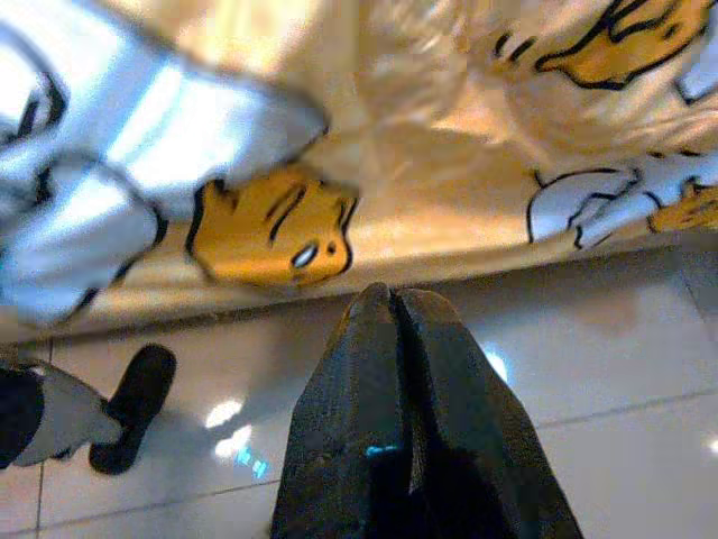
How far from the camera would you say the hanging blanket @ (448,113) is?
The distance from the camera to the hanging blanket @ (448,113) is 29.9 centimeters.
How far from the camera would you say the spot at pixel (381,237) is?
The distance from the camera to the spot at pixel (381,237) is 42.3 centimeters.
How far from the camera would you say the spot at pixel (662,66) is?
The distance from the camera to the spot at pixel (662,66) is 28.0 centimeters.
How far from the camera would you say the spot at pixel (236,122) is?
The distance from the camera to the spot at pixel (236,122) is 27.7 centimeters.
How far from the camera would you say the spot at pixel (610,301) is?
The distance from the camera to the spot at pixel (610,301) is 79.4 centimeters.
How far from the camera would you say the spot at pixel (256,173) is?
The distance from the camera to the spot at pixel (256,173) is 31.9 centimeters.
